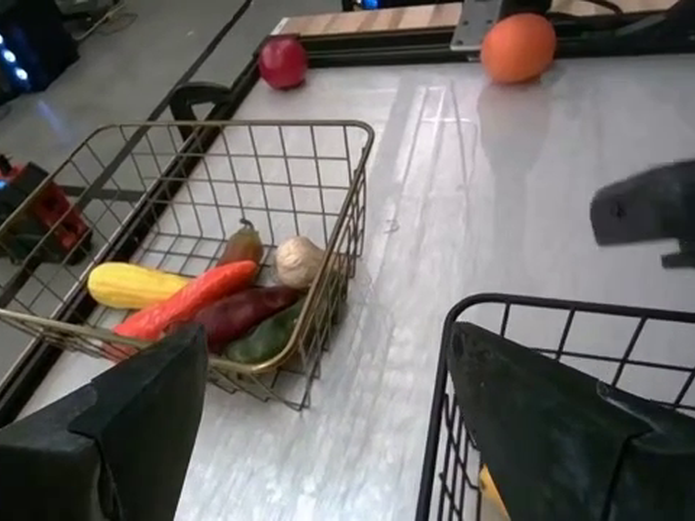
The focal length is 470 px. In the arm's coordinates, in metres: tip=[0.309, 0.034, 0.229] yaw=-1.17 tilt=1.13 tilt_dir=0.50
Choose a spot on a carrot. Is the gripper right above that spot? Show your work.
Carrot: pixel (226, 280)
Where the gripper would land: below the image
Error right in the image ≈ -0.095 m
Error up in the image ≈ 0.194 m
Image right, in the arm's axes = (cos(yaw), sin(yaw)) = (cos(-1.17), sin(-1.17)) = (0.390, -0.921)
Image up, in the arm's axes = (-sin(yaw), cos(yaw)) = (0.921, 0.390)
Move = error right × image right + error up × image up = -0.095 × (0.390, -0.921) + 0.194 × (0.921, 0.390) = (0.142, 0.163) m
Target = tip + move = (0.309, 0.034) + (0.142, 0.163) = (0.451, 0.197) m
Distance to move = √(0.142² + 0.163²) = 0.216 m
Lined up (within 0.02 m)? 0.216 ≥ 0.02, so no
